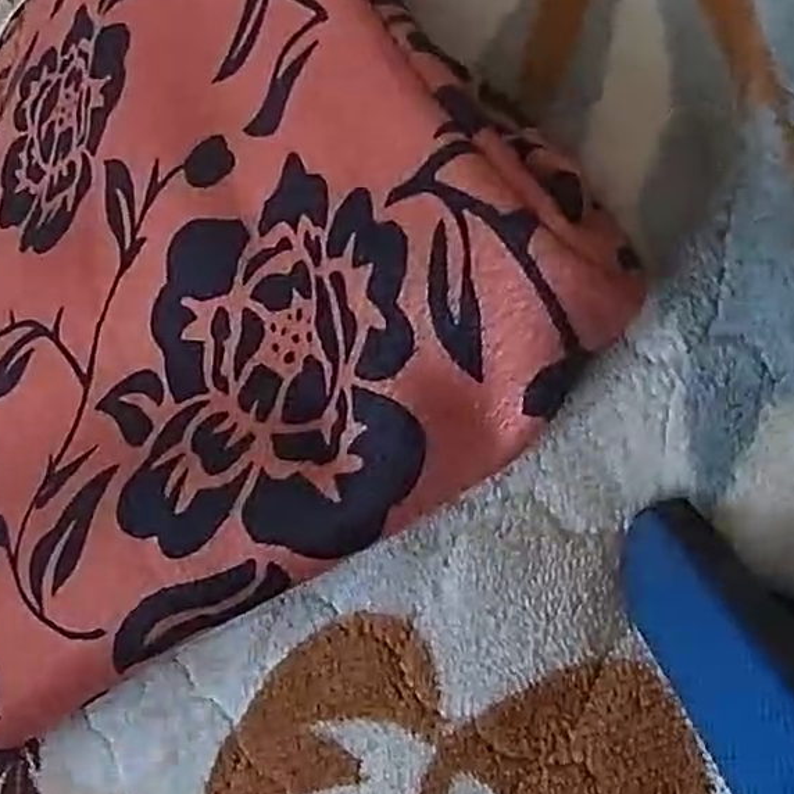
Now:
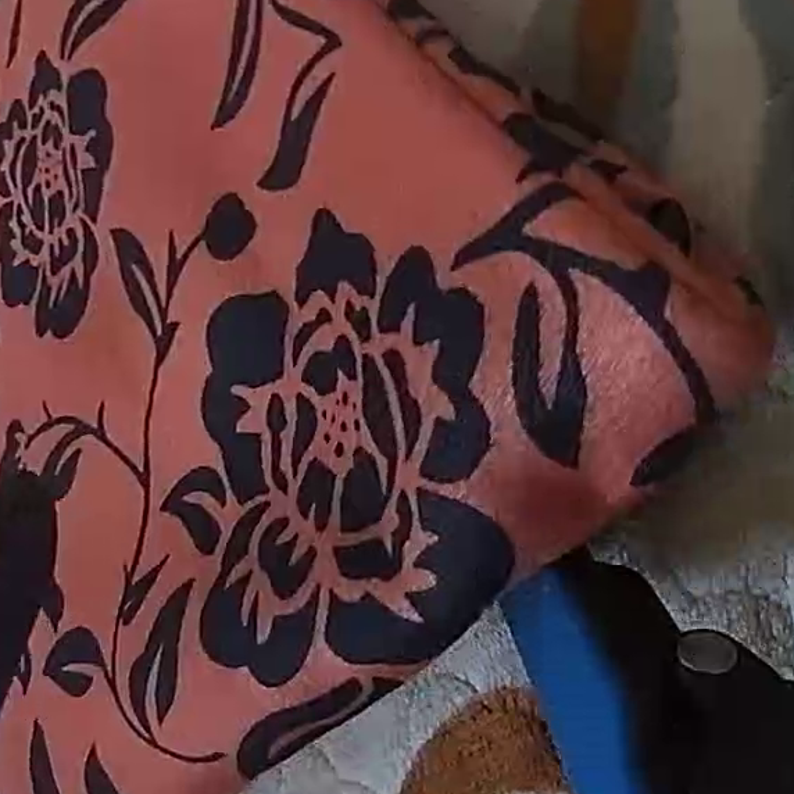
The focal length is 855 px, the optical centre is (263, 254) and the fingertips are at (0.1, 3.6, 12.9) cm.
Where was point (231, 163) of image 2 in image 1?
[223, 110]
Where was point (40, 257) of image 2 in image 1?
[40, 186]
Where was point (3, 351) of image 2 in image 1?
out of view
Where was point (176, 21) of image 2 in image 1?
out of view
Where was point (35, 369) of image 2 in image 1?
[10, 281]
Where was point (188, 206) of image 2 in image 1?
[175, 141]
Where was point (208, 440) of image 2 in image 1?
[153, 346]
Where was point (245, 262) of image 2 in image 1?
[218, 192]
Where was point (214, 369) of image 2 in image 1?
[169, 282]
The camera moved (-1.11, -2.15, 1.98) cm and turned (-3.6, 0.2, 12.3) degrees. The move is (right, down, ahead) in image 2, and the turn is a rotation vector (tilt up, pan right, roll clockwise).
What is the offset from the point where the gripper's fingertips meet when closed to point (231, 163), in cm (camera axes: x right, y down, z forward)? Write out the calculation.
Match in image 1: (223, 110)
Lens distortion: small
Corrected for the turn = (223, 110) rotated by (3.6, -0.2, -12.3) degrees = (184, 67)
Parallax in y = 67 - 163 = -96 px
Pixels from centre = 67 - 254 = -187 px
Depth = (focal length * move down - pixels from centre * move ahead) / parallax = (855 * (-2.15) - (-187) * 1.98) / (-96) = (-1838.25 - (-370.26)) / (-96) = -1467.99 / (-96) = 15.3 cm
Right of the camera = (x - centre x) * depth / focal length = (231 - 263) * 15.3 / 855 = -0.6 cm
Down from the camera = (y - centre y) * depth / focal length = (163 - 254) * 15.3 / 855 = -1.6 cm
From the fingertips = (right, down, depth) - fingertips = (-0.6, -1.6, 15.3) - (0.1, 3.6, 12.9) = (-0.7, -5.2, 2.4) cm
Is that point where the fingertips would close? no
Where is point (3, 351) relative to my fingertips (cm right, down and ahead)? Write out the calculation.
Match in image 1: out of view, so can't triangulate
Estimated depth: about 23.0 cm
Right of the camera: about -7.3 cm
Down from the camera: about 2.7 cm
From the fingertips = (right, down, depth) - fingertips = (-7.3, 2.7, 23.0) - (0.1, 3.6, 12.9) = (-7.4, -0.9, 10.1) cm
Is that point where the fingertips would close? no
